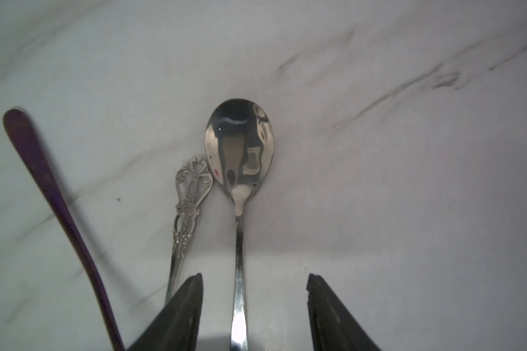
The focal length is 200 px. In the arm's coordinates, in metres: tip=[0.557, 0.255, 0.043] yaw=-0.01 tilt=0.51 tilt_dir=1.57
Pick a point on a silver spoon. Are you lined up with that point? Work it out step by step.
Silver spoon: at (239, 143)
Spot straight below the gripper: (255, 269)
Error right in the picture ≈ -0.009 m
Error up in the picture ≈ 0.065 m
Picture right, in the arm's axes = (cos(yaw), sin(yaw)) = (cos(-0.01), sin(-0.01)) = (1.000, -0.010)
Picture up, in the arm's axes = (-sin(yaw), cos(yaw)) = (0.010, 1.000)
Move = error right × picture right + error up × picture up = -0.009 × (1.000, -0.010) + 0.065 × (0.010, 1.000) = (-0.008, 0.065) m
New position = tip + move = (0.557, 0.255) + (-0.008, 0.065) = (0.549, 0.320) m
Length of the move = √((-0.008)² + 0.065²) = 0.065 m
Lined up (within 0.02 m)? 0.065 ≥ 0.02, so no
